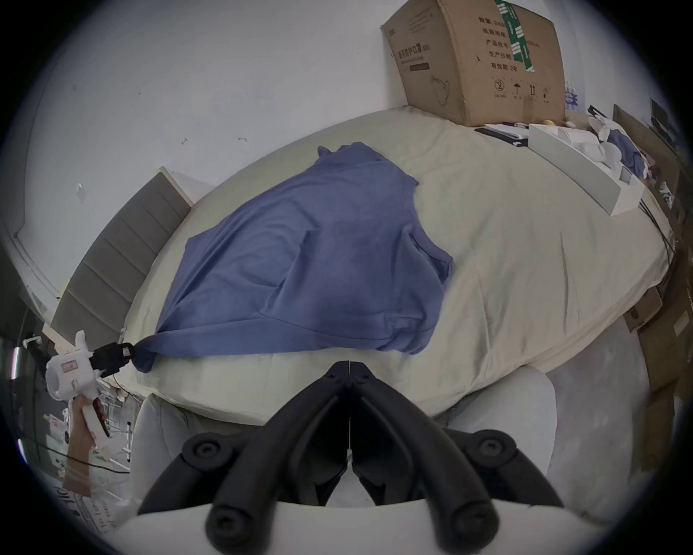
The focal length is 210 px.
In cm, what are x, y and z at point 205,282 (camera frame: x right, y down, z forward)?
(-29.4, 0.9, 36.4)

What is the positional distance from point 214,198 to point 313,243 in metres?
0.905

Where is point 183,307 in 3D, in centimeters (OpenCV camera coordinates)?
(-32.9, 6.0, 33.0)

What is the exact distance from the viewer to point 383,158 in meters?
0.401

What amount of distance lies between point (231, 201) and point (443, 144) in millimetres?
700

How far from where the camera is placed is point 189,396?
225 millimetres

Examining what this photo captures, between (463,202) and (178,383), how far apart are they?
54.7 cm

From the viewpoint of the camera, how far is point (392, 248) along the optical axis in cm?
24.9

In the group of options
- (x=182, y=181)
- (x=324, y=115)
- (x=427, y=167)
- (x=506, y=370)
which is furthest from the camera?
(x=182, y=181)

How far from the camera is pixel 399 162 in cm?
38.7

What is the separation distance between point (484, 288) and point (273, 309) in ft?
0.815

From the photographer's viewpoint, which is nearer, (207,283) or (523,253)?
(523,253)

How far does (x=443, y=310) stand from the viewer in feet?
0.621

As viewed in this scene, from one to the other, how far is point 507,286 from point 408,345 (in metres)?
0.124

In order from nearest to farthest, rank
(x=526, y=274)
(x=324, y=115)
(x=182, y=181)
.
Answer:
(x=526, y=274)
(x=324, y=115)
(x=182, y=181)

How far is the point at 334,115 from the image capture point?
865 mm

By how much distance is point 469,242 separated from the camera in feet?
0.723

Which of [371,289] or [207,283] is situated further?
[207,283]

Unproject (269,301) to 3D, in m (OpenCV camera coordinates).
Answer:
(-0.104, 0.032, 0.263)

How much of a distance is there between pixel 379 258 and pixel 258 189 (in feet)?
1.772

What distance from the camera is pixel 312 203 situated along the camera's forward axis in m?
0.379

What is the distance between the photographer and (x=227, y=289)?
316mm

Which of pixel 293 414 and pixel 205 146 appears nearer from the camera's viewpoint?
pixel 293 414
